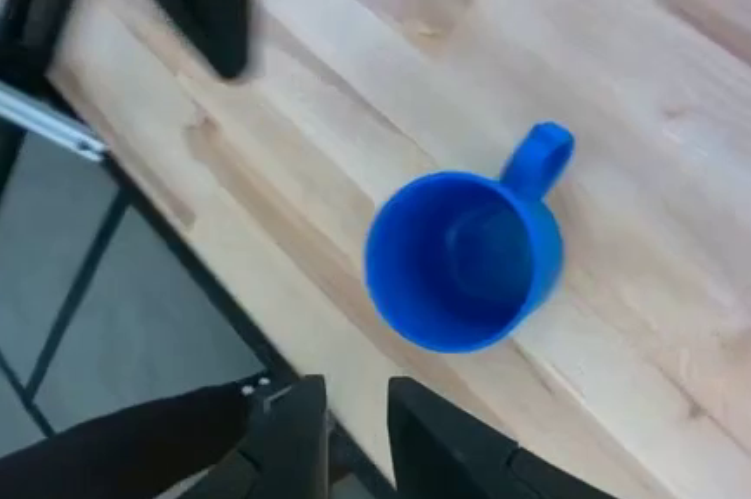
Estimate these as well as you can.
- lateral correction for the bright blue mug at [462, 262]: right
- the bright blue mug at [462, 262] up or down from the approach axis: down
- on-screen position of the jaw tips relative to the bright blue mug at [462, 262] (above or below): below
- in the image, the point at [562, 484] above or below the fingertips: below
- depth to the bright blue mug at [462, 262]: 354 millimetres
